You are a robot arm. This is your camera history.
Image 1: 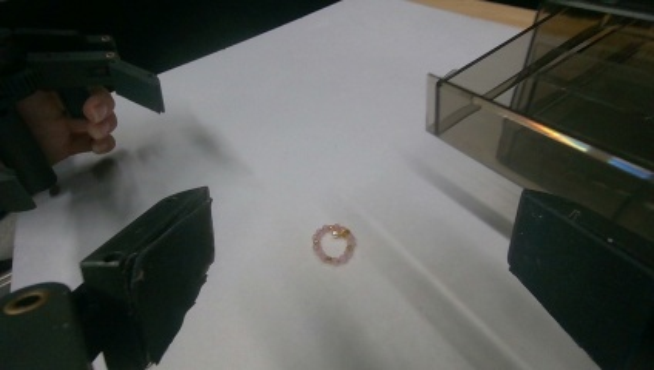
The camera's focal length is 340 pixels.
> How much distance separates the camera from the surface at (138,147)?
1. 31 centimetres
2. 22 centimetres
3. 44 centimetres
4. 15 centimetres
1
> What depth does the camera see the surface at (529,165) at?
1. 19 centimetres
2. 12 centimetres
2
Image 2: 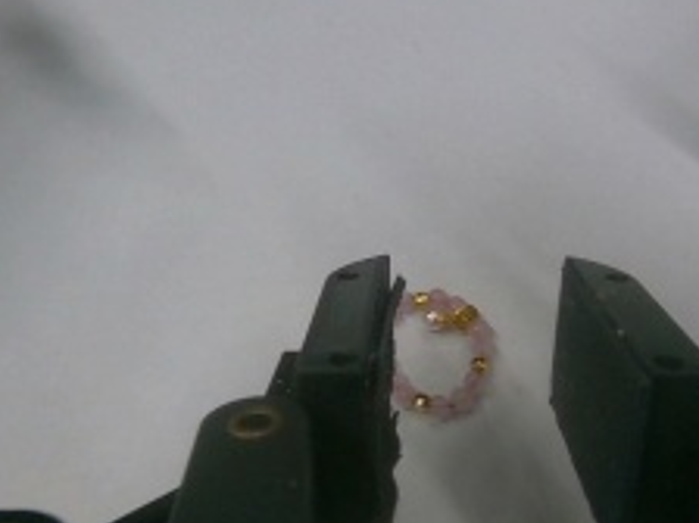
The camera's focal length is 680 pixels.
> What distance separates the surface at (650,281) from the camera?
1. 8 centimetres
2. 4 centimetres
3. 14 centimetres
3
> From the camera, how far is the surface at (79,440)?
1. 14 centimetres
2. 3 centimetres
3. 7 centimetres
1
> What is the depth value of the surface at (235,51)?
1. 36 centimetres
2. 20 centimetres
2
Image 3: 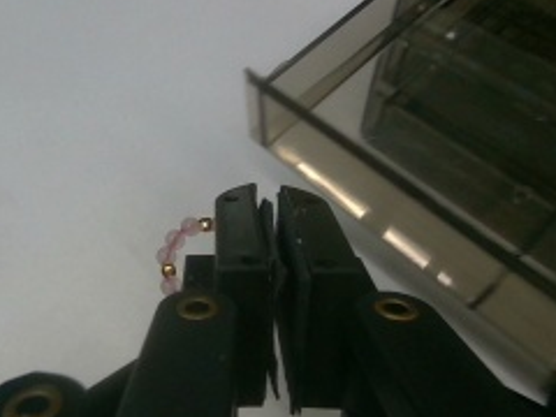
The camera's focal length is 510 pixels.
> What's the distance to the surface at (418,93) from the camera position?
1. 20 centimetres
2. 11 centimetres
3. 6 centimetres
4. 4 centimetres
1
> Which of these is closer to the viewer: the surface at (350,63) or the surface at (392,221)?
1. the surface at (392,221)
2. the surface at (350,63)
1
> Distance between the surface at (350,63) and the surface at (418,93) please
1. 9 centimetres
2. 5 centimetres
2
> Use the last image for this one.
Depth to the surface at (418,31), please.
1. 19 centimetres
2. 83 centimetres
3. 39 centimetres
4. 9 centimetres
1
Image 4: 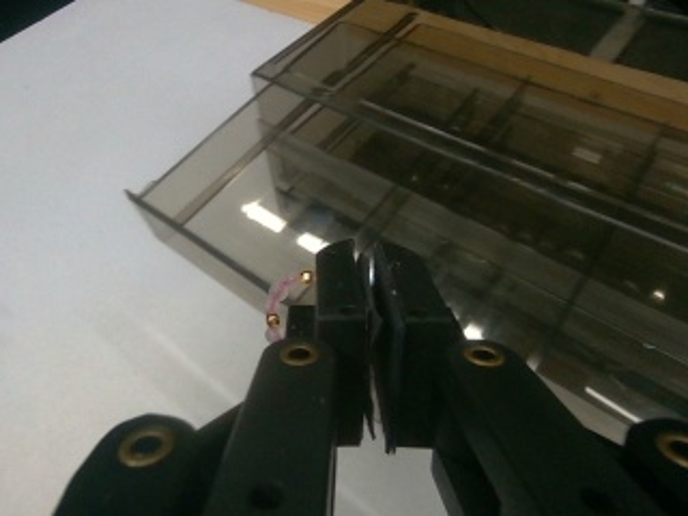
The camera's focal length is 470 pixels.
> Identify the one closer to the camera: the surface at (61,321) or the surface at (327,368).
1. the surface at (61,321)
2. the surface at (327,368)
2
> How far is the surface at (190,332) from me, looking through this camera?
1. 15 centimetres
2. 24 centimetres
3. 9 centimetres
2
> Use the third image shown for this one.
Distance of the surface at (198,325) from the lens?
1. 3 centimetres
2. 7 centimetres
2
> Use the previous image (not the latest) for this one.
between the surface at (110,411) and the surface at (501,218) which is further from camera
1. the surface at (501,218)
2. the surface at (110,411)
1
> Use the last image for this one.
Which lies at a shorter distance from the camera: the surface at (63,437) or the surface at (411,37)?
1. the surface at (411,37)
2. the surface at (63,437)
2
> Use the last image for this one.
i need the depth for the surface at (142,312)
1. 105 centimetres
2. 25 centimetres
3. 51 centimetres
2
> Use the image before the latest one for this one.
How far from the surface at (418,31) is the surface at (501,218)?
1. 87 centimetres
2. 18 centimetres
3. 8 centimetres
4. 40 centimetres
3
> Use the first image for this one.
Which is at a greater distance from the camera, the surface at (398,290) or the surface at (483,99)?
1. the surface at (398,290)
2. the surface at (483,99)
1
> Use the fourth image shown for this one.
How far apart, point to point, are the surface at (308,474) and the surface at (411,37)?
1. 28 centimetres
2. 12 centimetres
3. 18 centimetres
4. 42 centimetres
1
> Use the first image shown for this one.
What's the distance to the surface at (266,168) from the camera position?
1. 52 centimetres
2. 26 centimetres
2
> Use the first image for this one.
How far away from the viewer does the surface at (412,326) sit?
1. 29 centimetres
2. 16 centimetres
2
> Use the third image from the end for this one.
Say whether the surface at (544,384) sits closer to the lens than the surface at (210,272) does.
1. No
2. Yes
2
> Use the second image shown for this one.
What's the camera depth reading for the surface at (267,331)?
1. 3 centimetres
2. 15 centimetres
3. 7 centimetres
2
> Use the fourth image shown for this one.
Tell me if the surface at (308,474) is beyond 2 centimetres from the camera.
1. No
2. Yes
2
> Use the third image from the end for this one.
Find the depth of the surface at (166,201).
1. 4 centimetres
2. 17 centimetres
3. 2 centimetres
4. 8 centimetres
2
